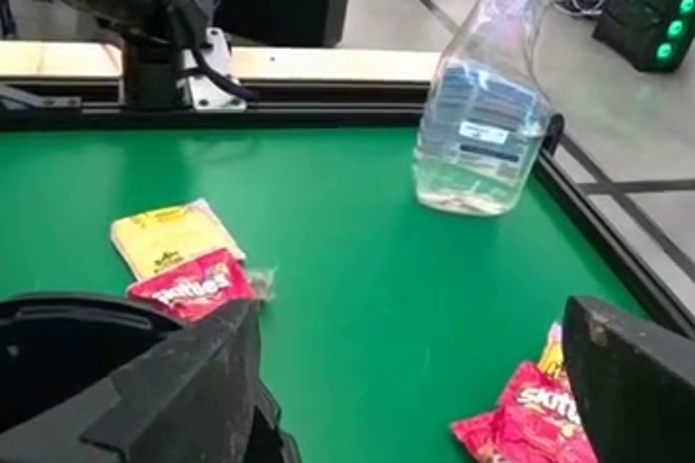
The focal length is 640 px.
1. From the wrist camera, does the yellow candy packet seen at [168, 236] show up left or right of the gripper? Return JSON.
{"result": "left"}
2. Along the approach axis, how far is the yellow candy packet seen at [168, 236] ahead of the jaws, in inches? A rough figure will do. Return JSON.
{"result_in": 14}
